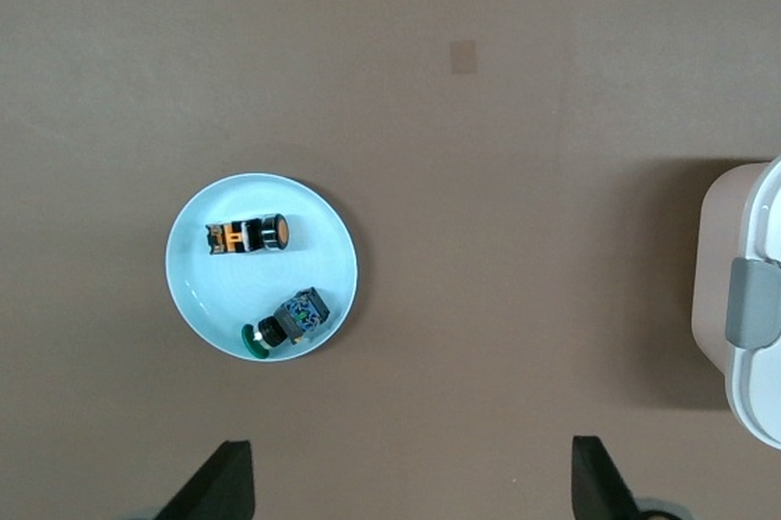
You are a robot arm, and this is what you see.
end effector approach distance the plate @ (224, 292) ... 36.9 centimeters
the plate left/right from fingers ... Left by 21.4 centimeters
